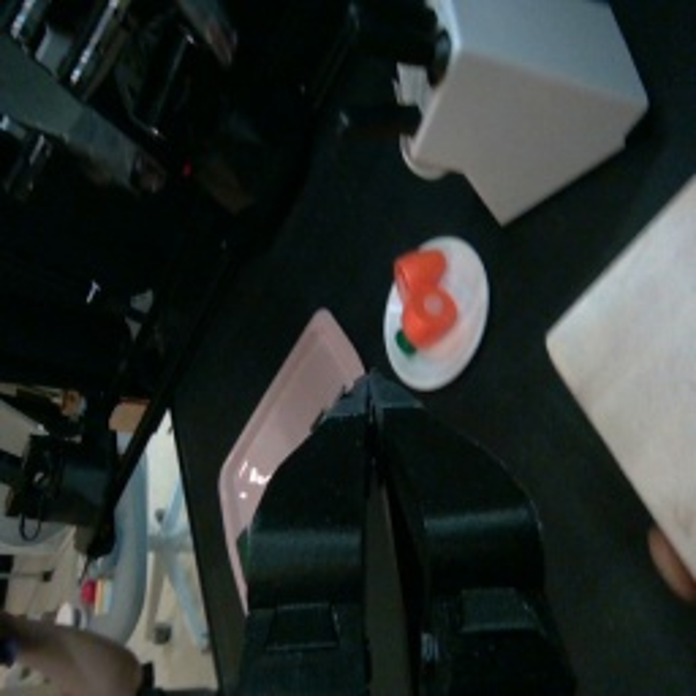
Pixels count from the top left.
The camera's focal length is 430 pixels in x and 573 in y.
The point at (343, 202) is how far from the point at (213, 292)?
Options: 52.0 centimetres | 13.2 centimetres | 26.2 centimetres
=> 26.2 centimetres
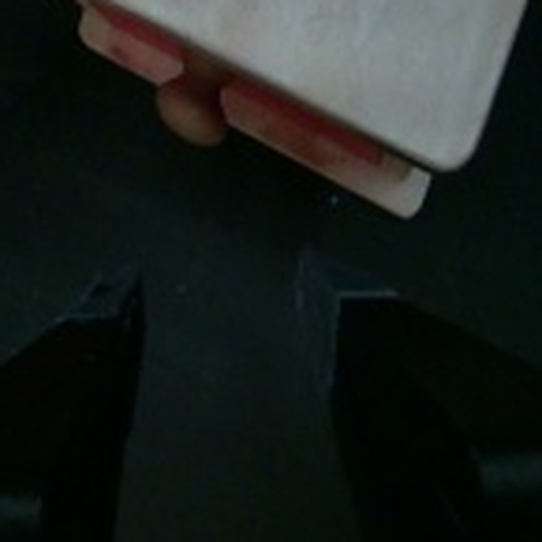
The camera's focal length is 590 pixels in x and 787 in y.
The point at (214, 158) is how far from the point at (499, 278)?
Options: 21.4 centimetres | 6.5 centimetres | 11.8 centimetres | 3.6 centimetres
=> 11.8 centimetres
